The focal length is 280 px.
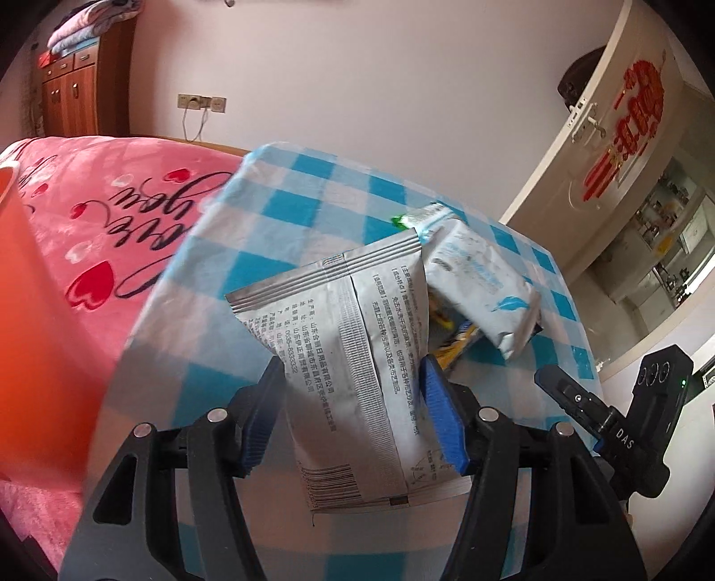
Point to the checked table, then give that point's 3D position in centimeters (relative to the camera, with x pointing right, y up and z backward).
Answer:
[286, 215], at (-7.2, 8.2, -28.1)

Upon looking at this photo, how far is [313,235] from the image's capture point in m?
0.275

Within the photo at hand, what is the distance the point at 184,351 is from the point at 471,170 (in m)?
1.509

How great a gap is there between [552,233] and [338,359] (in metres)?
1.464

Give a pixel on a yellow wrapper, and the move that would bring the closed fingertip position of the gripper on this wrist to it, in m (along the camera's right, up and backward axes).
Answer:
[452, 342], offset (0.088, -0.010, -0.099)

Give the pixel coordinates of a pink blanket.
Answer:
(112, 224)

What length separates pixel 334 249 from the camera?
0.893 feet

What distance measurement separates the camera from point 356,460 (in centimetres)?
10.5

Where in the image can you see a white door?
(603, 148)

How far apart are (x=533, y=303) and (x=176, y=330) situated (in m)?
0.325

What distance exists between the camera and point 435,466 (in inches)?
4.04

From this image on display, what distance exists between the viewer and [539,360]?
273mm

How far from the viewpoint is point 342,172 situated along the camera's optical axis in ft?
1.230

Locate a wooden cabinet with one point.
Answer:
(85, 90)

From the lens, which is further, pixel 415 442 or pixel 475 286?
pixel 475 286

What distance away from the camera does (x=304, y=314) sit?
11.7 centimetres

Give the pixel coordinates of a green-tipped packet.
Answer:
(425,217)

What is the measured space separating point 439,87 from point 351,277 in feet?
4.378

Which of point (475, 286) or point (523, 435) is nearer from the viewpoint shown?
point (523, 435)

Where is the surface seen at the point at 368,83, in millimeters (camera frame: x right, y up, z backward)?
(69, 976, -1013)

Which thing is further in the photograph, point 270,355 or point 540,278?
point 540,278

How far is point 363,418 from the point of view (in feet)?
0.355

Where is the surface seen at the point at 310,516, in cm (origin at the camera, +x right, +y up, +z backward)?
(-2.7, -14.1, -12.8)
